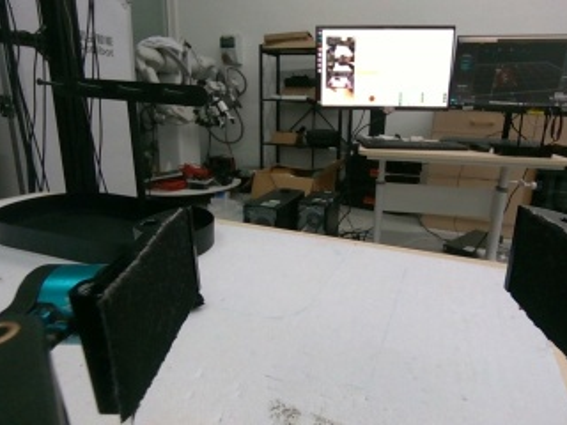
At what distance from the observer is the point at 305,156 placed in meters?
3.433

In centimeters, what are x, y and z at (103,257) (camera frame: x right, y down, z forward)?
(-18.5, 4.7, 41.2)

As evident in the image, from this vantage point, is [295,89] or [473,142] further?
[295,89]

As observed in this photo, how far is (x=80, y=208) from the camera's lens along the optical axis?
0.609 metres

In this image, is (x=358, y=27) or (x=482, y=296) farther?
(x=358, y=27)

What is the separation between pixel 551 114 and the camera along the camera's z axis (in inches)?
60.59

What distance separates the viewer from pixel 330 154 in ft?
10.930

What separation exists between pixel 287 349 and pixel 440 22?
301.2 cm

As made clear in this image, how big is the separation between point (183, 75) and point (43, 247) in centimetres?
283.1

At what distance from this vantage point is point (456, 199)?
183.4 cm

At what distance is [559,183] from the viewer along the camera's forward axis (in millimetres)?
2210

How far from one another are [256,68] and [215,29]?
1.703 ft

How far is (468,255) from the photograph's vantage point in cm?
205.1

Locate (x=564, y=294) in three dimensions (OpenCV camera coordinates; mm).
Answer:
(59, 17, 76)

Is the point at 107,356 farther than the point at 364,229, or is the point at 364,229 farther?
the point at 364,229

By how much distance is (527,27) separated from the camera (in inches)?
96.14

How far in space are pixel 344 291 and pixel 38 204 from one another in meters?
0.466
